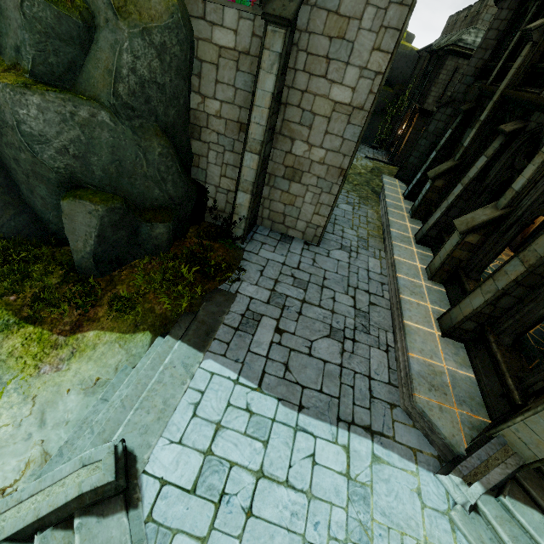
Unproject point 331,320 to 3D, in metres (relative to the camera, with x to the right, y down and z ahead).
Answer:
(1.68, 1.35, 7.63)

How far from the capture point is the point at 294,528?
4.21m

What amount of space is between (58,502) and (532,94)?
571 inches

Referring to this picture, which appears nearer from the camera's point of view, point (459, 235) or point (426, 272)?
point (459, 235)

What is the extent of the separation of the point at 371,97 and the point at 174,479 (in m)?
9.50

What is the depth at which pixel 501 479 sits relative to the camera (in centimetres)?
490

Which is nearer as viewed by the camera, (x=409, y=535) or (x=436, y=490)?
(x=409, y=535)

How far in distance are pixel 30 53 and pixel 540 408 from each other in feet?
36.8

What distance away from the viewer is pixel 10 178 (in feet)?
21.5

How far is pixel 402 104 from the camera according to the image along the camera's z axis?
1289 inches

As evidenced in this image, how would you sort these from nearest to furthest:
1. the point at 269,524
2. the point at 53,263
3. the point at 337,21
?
the point at 269,524 < the point at 337,21 < the point at 53,263

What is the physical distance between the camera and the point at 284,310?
24.7 feet

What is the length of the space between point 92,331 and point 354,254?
28.4 ft

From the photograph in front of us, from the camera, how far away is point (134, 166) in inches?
259

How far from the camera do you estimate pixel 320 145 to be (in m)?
8.31

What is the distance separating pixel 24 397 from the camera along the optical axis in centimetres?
532

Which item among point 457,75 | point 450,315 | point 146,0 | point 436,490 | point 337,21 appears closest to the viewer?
point 436,490

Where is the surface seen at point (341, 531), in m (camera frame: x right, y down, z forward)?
(1.09, 4.10, 4.30)

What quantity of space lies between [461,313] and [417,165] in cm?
1241

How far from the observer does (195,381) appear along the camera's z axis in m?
5.57

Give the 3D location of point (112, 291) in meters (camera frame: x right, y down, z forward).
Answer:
(-4.01, 0.48, 6.85)

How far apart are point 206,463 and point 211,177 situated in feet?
25.6

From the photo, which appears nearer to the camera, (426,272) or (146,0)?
(146,0)
